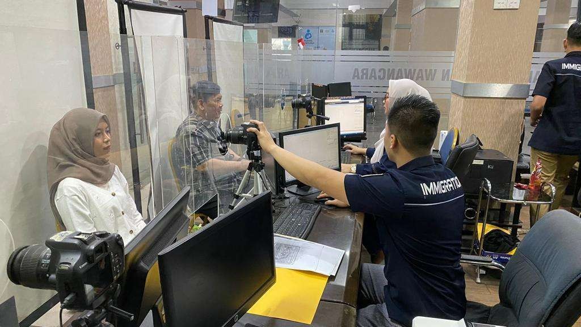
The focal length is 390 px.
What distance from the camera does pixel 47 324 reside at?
3.96 ft

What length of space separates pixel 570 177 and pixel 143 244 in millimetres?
5059

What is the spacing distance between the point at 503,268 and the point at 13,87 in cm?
206

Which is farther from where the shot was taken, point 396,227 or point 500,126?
point 500,126

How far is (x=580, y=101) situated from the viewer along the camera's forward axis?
3.21 meters

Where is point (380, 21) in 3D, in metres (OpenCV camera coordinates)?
(1.25, -1.97, 5.40)

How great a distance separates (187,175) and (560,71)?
3069 millimetres

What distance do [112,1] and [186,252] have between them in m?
3.90

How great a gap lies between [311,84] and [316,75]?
0.28m

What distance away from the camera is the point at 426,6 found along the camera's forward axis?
4676mm

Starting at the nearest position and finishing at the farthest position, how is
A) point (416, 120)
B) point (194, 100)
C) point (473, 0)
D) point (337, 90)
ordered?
point (416, 120) < point (194, 100) < point (473, 0) < point (337, 90)

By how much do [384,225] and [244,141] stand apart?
0.80m

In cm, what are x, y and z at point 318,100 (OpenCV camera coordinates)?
(26, -60, 370)

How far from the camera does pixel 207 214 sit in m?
2.71

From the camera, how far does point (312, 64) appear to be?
5.29 m

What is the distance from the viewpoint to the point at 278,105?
4.12 metres

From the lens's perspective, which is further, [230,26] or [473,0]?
[230,26]

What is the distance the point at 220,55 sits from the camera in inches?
114

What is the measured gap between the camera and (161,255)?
79 cm

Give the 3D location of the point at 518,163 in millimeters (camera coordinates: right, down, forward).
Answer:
(2313, 3, 3941)

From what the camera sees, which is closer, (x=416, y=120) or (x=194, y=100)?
(x=416, y=120)

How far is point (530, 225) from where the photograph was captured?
11.7ft

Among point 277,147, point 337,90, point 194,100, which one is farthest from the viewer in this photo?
point 337,90
